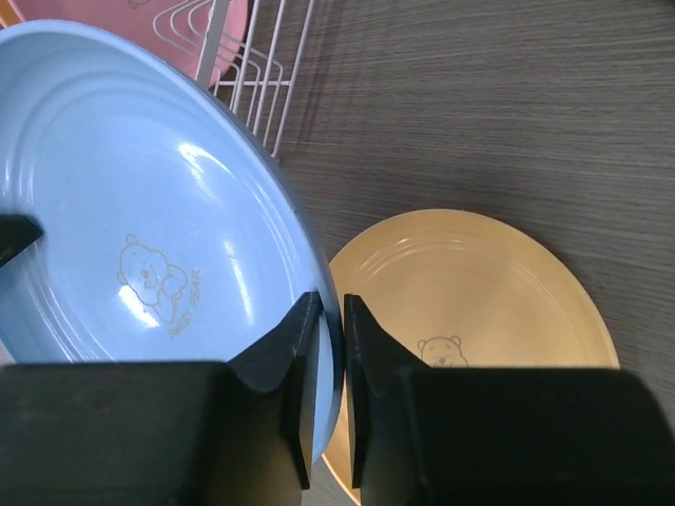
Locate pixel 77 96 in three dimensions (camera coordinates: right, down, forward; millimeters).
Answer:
(-105, -63, 165)

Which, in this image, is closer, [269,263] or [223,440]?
[223,440]

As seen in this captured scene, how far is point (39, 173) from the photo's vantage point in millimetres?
189

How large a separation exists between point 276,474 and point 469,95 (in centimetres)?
26.6

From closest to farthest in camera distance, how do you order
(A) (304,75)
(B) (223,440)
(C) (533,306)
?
(B) (223,440) → (C) (533,306) → (A) (304,75)

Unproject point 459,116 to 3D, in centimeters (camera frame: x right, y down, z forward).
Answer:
(8.0, -9.0, 27.3)

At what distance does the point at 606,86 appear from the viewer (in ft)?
0.734

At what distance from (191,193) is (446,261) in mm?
161

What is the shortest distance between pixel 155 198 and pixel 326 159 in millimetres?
185

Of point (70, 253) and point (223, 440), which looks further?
point (70, 253)

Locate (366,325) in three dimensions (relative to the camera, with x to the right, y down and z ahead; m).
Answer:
(0.007, 0.019, 0.108)

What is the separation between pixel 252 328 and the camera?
0.172 meters

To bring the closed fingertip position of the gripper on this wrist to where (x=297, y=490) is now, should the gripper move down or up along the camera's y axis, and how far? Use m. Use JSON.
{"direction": "down", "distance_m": 0.031}

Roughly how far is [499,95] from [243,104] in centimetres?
24.9

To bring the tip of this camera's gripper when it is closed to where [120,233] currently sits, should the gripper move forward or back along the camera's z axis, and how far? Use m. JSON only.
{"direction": "forward", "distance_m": 0.036}

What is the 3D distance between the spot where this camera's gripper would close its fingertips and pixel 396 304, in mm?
137

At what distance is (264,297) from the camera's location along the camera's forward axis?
166 millimetres

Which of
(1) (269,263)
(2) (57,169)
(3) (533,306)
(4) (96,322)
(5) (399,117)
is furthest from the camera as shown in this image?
(5) (399,117)

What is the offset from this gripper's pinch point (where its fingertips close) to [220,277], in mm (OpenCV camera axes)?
(-47, -7, 23)

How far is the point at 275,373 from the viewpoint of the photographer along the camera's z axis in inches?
2.98

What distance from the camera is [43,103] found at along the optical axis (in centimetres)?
16.9

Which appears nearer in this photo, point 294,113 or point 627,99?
point 627,99

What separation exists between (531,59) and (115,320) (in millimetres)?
277

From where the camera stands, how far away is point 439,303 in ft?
0.866

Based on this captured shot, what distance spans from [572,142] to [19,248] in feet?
0.964

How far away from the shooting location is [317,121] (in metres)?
0.346

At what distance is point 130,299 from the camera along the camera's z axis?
0.643 ft
